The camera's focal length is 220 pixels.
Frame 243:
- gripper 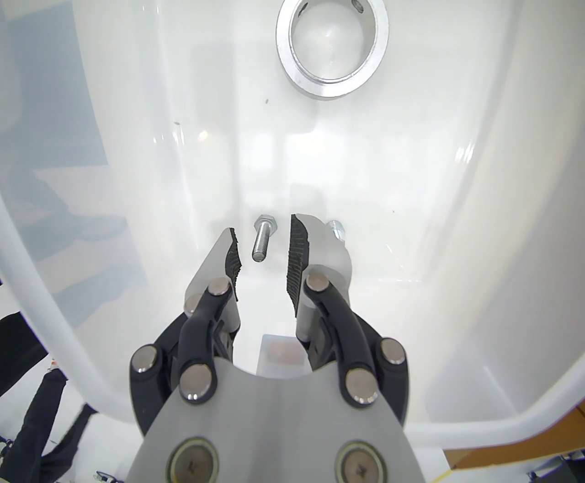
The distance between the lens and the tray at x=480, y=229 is 5.6 inches.
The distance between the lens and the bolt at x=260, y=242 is 5.4 inches.
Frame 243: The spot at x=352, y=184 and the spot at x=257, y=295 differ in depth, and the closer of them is the spot at x=352, y=184.
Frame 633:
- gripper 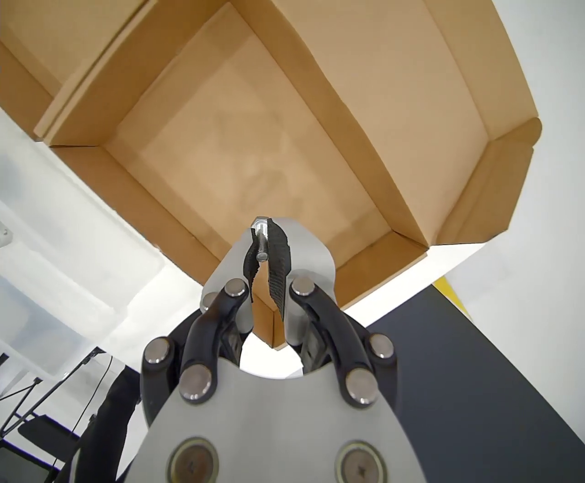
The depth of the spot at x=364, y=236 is 11.3 inches.
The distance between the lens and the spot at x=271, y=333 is 11.1 inches.
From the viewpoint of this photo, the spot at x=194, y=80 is 8.8 inches away.
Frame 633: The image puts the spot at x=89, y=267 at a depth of 11.9 inches.
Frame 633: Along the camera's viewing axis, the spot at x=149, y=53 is 7.4 inches out.
